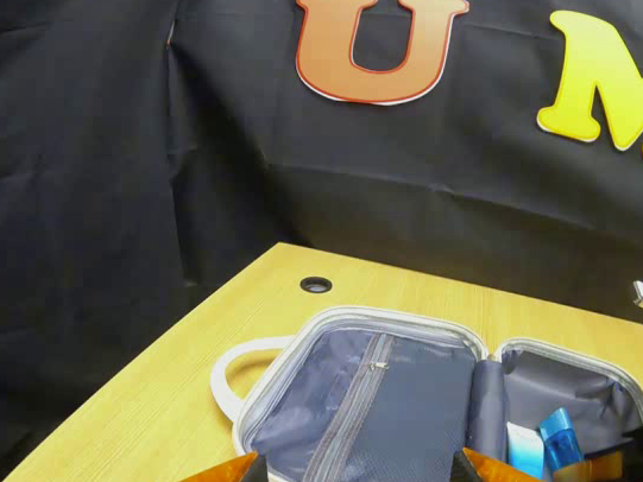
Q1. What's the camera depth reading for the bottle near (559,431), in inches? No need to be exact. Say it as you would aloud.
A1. eleven inches

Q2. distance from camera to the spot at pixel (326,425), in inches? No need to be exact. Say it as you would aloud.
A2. eleven inches

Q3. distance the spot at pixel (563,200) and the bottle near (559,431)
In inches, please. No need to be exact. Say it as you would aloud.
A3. seventeen inches

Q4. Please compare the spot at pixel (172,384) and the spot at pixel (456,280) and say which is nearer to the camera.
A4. the spot at pixel (172,384)

